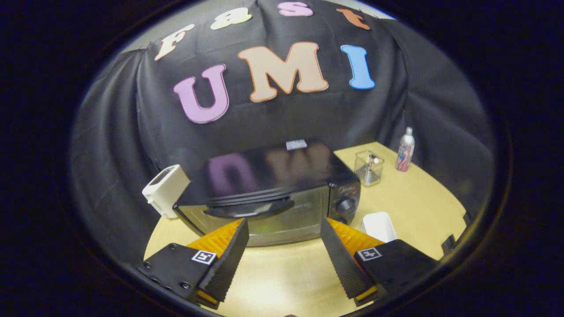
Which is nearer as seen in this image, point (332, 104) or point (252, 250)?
point (252, 250)

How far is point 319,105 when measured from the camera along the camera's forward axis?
2.060 feet

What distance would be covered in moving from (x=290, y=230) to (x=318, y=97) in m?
0.64

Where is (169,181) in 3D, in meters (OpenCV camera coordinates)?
(-0.423, 0.071, 0.402)

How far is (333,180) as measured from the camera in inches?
7.76

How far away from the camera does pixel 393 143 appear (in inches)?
29.93

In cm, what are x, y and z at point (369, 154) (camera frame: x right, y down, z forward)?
(29.5, -4.0, 44.1)

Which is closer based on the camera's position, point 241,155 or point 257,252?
point 257,252

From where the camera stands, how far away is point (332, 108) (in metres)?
0.64

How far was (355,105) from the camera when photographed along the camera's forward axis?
0.64m

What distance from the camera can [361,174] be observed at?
1.488 feet

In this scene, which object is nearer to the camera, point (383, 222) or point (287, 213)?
point (287, 213)

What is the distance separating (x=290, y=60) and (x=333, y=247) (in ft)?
2.37

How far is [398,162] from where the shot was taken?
0.44 metres

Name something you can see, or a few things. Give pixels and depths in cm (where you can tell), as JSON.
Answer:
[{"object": "pale wooden table", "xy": [410, 202]}, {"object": "white boxy appliance", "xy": [165, 189], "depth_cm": 37.0}, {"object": "small white tray", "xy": [379, 225]}, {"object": "black toaster oven", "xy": [273, 193], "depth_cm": 19.3}, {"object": "black cloth wall", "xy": [114, 132]}, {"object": "clear square container", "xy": [369, 167]}]

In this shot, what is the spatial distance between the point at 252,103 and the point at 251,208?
1.856 feet

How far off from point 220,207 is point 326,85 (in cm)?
69.8

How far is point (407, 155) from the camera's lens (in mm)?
403
